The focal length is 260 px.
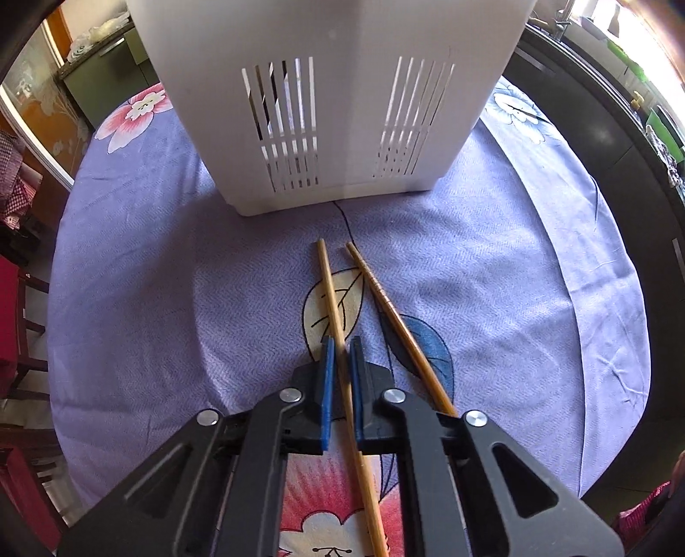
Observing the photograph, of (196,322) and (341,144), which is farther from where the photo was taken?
(196,322)

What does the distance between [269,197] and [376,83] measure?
83mm

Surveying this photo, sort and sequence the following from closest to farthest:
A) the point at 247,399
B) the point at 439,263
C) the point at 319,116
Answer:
the point at 319,116 → the point at 247,399 → the point at 439,263

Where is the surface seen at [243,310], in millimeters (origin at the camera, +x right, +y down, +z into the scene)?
(-51, 16, 132)

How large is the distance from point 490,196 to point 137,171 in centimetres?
29.1

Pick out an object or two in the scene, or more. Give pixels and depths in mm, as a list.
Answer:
- white slotted utensil holder (337, 107): 86 mm
- darker chopstick (385, 300): 134 mm
- light wooden chopstick (329, 291): 135 mm
- purple flowered tablecloth (127, 266): 137 mm

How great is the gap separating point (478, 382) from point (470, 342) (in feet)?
0.077

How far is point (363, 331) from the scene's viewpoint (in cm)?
13.2

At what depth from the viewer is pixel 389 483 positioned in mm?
106

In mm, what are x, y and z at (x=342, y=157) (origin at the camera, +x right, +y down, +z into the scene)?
(1, -58, 116)

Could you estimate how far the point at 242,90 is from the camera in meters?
0.069

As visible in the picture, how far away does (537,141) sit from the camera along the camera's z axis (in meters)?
0.197

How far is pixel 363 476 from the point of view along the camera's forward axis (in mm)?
106

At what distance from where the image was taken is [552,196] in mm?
171

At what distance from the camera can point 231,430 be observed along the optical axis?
0.065m

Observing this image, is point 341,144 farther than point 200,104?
Yes

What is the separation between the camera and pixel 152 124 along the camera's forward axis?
187mm

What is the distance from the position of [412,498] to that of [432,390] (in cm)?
8.4
